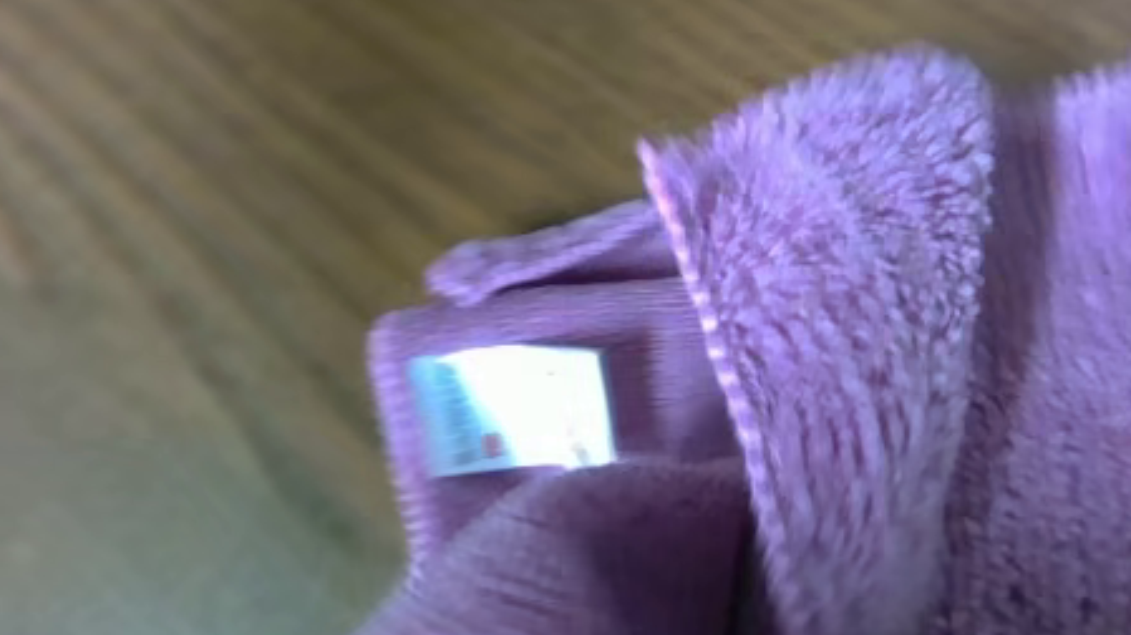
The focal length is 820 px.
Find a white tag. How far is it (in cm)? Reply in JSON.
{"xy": [510, 396], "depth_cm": 12.9}
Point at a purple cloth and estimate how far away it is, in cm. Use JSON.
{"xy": [1021, 338], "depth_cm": 12.3}
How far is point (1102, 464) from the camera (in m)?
0.121
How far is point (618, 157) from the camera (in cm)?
15.2
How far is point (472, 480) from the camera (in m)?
0.130
